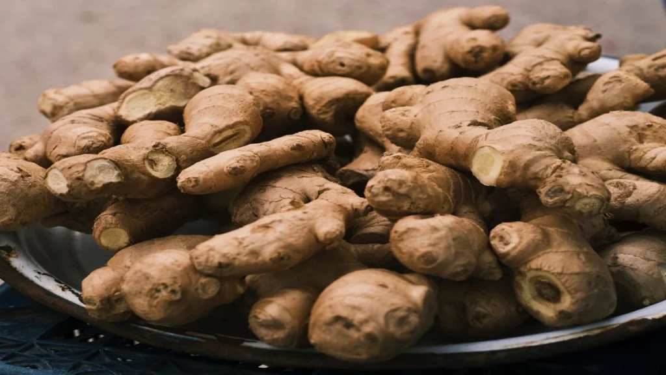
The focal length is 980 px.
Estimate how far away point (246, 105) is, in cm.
58.9
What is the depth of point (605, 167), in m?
0.577
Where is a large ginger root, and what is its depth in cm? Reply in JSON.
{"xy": [493, 142], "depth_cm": 51.6}
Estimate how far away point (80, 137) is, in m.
0.597
